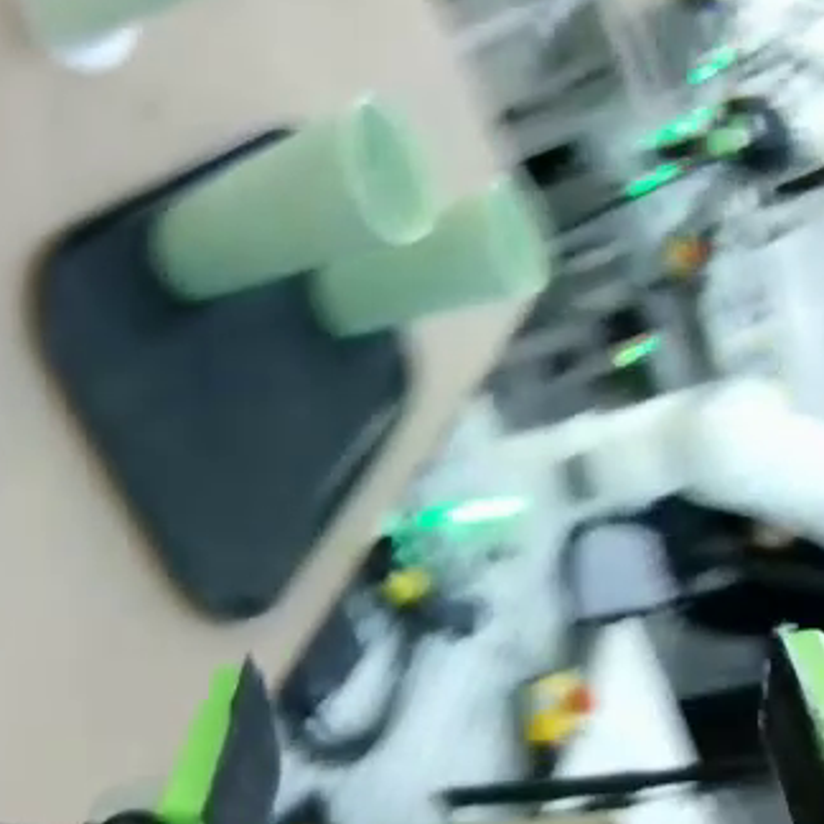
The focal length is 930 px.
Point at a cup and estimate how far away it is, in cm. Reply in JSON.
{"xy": [342, 186], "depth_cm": 49.2}
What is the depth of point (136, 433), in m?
0.517
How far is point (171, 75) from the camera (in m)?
0.619
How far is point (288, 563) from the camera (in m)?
0.594
